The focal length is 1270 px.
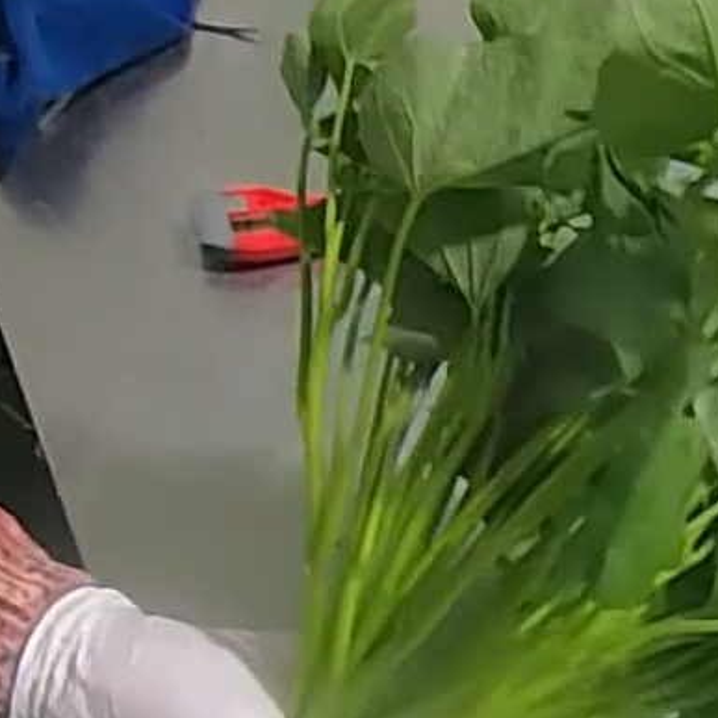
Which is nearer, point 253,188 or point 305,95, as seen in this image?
point 305,95

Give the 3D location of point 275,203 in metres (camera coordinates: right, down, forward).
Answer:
(-0.043, -0.081, 0.662)

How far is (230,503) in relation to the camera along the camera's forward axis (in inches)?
22.80

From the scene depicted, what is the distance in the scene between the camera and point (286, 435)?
59.2 centimetres

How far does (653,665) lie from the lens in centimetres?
37.1

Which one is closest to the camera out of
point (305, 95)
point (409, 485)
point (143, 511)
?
point (409, 485)

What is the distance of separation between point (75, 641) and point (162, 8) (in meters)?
0.446

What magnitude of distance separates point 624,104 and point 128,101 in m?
0.490

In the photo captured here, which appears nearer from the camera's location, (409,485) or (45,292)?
(409,485)

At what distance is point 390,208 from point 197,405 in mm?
290

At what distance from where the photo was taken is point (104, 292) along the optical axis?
668 millimetres

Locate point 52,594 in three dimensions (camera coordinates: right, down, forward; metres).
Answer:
(-0.097, 0.075, 0.402)

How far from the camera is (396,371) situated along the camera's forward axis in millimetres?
369

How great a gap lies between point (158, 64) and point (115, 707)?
1.481ft

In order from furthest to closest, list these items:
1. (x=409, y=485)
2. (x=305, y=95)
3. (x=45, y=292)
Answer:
(x=45, y=292)
(x=305, y=95)
(x=409, y=485)

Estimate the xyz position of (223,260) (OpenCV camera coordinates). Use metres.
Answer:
(-0.070, -0.051, 0.655)

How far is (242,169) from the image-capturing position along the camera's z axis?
0.692 metres

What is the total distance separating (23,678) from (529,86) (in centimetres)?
23.2

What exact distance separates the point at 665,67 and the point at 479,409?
0.379 feet

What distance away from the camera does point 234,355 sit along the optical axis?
63.4 cm

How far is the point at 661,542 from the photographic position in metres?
0.305

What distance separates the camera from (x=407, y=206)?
34.2cm

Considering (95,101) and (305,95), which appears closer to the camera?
(305,95)
